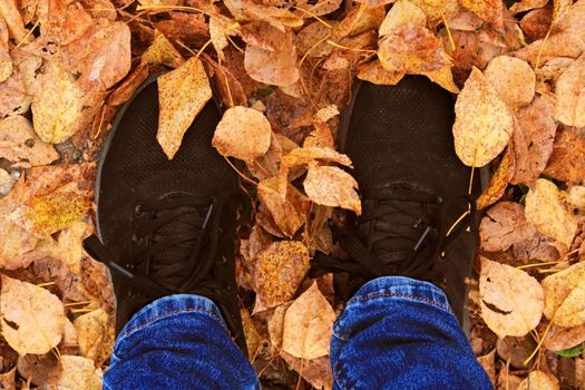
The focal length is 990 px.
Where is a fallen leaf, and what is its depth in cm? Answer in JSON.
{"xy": [181, 103], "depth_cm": 73.0}
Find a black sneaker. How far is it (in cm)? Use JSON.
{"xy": [167, 213], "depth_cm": 75.8}
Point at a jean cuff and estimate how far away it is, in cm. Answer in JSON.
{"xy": [172, 310], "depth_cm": 71.6}
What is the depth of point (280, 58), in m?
0.731
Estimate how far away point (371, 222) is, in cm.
75.0
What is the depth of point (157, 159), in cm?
76.3
